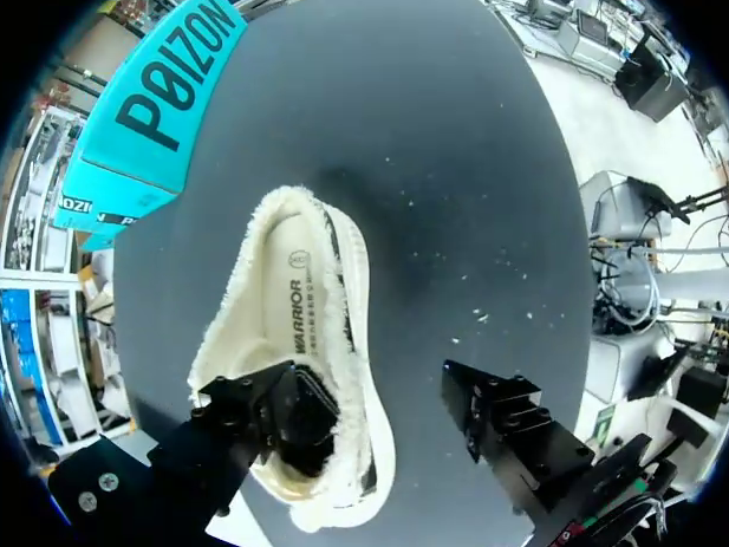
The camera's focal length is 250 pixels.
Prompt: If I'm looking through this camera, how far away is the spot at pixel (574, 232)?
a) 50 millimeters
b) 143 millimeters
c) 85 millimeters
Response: b

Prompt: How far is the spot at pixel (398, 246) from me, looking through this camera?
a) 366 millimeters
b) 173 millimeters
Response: b

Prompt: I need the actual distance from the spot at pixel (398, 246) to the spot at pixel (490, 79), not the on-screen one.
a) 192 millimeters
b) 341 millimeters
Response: a

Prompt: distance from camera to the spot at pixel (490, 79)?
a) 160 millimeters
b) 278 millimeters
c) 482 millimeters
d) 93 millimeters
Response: a

